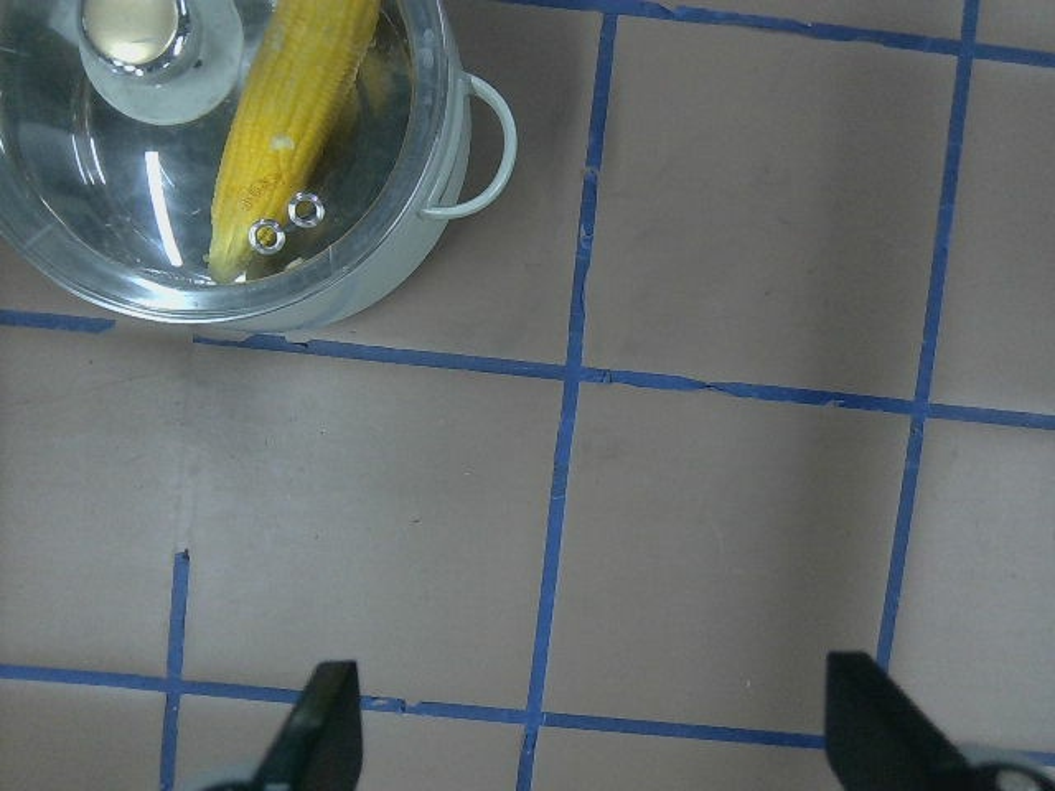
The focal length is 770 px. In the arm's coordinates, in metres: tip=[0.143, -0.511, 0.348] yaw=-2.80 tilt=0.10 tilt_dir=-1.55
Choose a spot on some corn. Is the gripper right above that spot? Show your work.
Corn: at (317, 40)
Going straight down, the gripper lands at: (534, 474)
Gap right in the picture ~ -0.110 m
Gap up in the picture ~ 0.239 m
Picture right, in the arm's axes = (cos(yaw), sin(yaw)) = (cos(-2.80), sin(-2.80)) = (-0.942, -0.335)
Picture up, in the arm's axes = (-sin(yaw), cos(yaw)) = (0.335, -0.942)
Move = gap right * picture right + gap up * picture up = -0.110 * (-0.942, -0.335) + 0.239 * (0.335, -0.942) = (0.184, -0.188) m
Goal = tip + move = (0.143, -0.511) + (0.184, -0.188) = (0.327, -0.699) m
Length of the move = sqrt(0.184**2 + (-0.188)**2) = 0.263 m
Lined up (within 0.02 m)? 0.263 >= 0.02, so no
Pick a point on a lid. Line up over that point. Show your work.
Lid: at (149, 160)
Going straight down, the gripper lands at: (534, 474)
Gap right in the picture ~ -0.209 m
Gap up in the picture ~ 0.187 m
Picture right, in the arm's axes = (cos(yaw), sin(yaw)) = (cos(-2.80), sin(-2.80)) = (-0.942, -0.335)
Picture up, in the arm's axes = (-sin(yaw), cos(yaw)) = (0.335, -0.942)
Move = gap right * picture right + gap up * picture up = -0.209 * (-0.942, -0.335) + 0.187 * (0.335, -0.942) = (0.260, -0.106) m
Goal = tip + move = (0.143, -0.511) + (0.260, -0.106) = (0.403, -0.617) m
Length of the move = sqrt(0.260**2 + (-0.106)**2) = 0.281 m
Lined up before moving (within 0.02 m)? 0.281 >= 0.02, so no
